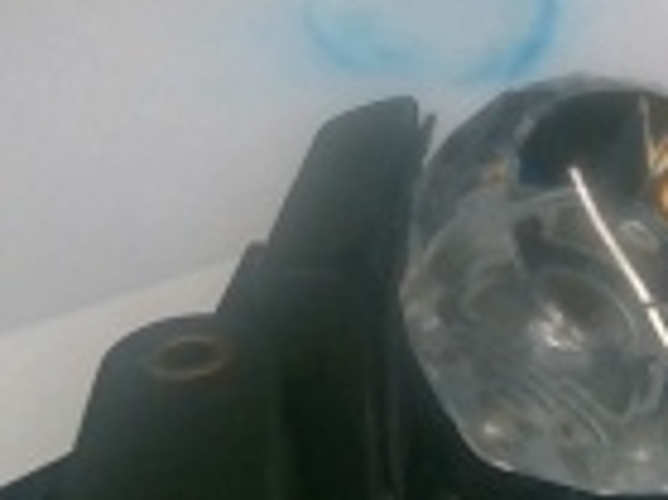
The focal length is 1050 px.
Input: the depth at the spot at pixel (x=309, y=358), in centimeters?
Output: About 7.8 cm.
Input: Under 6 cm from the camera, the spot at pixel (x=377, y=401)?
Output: No.
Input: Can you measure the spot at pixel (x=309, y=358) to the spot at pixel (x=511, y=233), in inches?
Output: About 0.7 in.
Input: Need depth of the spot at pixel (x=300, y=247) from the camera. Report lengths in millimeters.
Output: About 81 mm.
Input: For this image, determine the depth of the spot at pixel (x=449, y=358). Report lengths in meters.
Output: About 0.083 m.
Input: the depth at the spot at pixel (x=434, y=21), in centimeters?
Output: About 19.6 cm.
